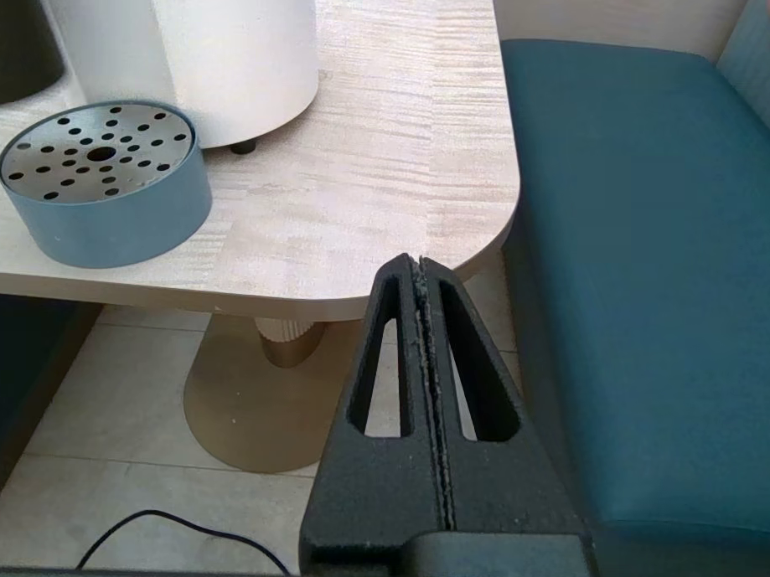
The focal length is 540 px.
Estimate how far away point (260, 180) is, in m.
0.41
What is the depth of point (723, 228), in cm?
80.0
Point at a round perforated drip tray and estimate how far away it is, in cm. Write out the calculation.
Position in the image: (104, 148)
Endpoints: (0, 171), (192, 134)
Size in pixels = √((192 - 0)² + (171 - 134)²) = 196 px
Real size ≈ 11.6 cm
Distance = focal length · real size / size in pixels = 540 · 11.6 / 196 = 32.0 cm
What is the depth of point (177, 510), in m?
0.96
